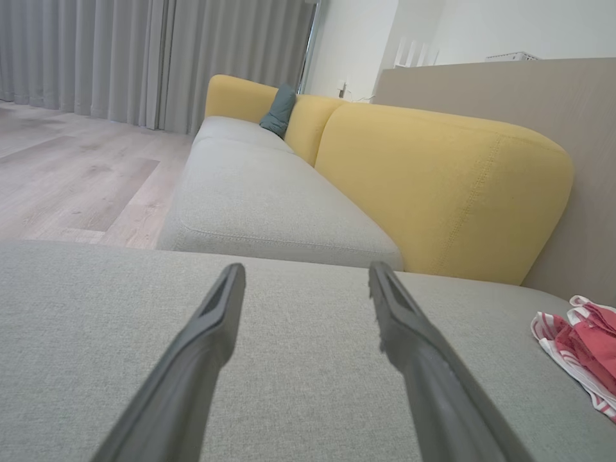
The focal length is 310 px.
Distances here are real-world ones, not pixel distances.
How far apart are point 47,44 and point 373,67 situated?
3096 mm

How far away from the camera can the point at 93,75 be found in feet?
10.055

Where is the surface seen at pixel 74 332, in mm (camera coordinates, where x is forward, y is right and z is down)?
(265, -206, 89)

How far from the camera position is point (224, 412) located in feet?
0.748

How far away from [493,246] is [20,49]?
4166 millimetres

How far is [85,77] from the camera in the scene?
307.1 centimetres

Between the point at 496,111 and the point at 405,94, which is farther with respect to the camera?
the point at 405,94

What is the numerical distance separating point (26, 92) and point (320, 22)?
2.970 meters

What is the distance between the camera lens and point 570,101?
805 mm

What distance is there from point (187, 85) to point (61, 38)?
3.840 feet

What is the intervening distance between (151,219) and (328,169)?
32.36 inches

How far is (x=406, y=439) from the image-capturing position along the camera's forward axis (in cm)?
24.1

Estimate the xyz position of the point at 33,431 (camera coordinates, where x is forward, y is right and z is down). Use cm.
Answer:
(18.5, -17.6, 12.9)

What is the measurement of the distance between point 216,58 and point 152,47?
620 millimetres

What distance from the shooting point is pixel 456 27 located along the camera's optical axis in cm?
167.1

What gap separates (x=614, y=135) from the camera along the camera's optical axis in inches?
27.49

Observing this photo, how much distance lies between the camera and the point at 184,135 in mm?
3453

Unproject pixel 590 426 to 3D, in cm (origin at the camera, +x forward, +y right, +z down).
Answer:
(30.0, 29.1, 20.1)

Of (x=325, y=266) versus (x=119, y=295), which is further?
(x=325, y=266)

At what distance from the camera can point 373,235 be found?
0.784 meters

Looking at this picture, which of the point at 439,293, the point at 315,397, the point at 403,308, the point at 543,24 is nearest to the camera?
the point at 403,308

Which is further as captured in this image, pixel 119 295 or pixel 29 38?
pixel 29 38

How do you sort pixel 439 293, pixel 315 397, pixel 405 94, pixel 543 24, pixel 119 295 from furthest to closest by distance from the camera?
pixel 405 94, pixel 543 24, pixel 439 293, pixel 119 295, pixel 315 397
